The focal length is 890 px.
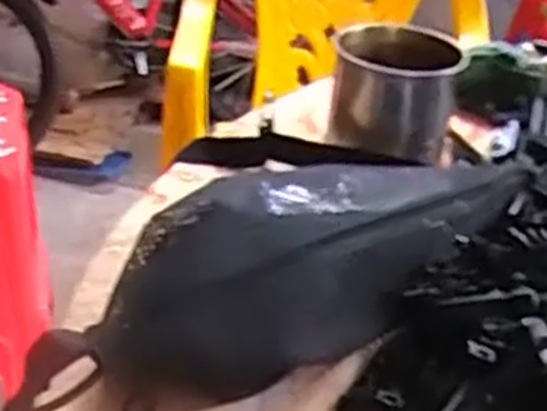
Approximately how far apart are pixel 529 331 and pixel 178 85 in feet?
3.288

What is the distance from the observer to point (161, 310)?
437mm

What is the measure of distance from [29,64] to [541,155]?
1.569 m

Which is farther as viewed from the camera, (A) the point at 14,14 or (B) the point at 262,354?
(A) the point at 14,14

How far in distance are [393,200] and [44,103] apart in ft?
5.541

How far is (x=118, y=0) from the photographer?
206.5 centimetres

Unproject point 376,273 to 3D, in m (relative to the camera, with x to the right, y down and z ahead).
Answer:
(0.055, 0.036, 0.477)

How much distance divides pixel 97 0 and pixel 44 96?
253mm

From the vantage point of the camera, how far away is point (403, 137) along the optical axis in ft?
2.119

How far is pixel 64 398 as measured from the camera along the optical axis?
428 millimetres

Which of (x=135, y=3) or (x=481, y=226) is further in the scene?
(x=135, y=3)

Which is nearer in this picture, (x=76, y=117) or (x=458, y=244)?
(x=458, y=244)

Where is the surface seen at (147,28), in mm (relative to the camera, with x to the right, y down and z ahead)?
(-299, -420, 2146)

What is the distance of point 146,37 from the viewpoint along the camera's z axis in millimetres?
2155

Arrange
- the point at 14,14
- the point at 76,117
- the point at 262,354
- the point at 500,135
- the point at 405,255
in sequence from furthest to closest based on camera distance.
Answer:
the point at 76,117 → the point at 14,14 → the point at 500,135 → the point at 405,255 → the point at 262,354

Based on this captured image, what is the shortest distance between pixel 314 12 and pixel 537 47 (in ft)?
3.087

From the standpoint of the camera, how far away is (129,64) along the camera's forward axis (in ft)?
7.217

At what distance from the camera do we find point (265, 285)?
1.454ft

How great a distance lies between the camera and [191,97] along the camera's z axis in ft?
4.565

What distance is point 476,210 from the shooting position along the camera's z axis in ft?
1.700

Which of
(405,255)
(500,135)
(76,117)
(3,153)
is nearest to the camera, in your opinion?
(405,255)

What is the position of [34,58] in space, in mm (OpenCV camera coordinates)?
(-537, -329, 2021)

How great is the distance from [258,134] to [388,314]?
0.224m
